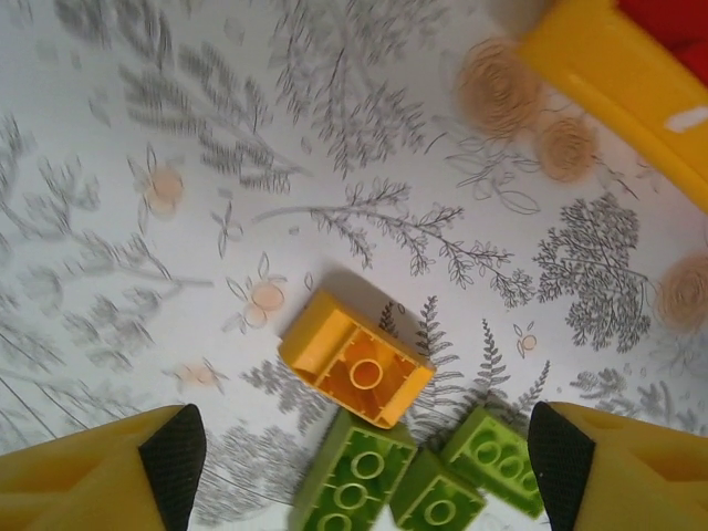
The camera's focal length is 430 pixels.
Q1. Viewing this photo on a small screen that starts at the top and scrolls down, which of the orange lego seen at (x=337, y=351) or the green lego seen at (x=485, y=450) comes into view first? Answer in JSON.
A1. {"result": "the orange lego"}

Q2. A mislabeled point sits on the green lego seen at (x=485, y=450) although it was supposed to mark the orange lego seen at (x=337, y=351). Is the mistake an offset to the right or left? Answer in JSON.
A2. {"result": "right"}

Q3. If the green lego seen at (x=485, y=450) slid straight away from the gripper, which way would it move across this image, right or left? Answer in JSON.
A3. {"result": "right"}

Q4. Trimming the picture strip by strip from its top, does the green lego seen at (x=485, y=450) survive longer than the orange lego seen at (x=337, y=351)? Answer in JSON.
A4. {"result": "yes"}

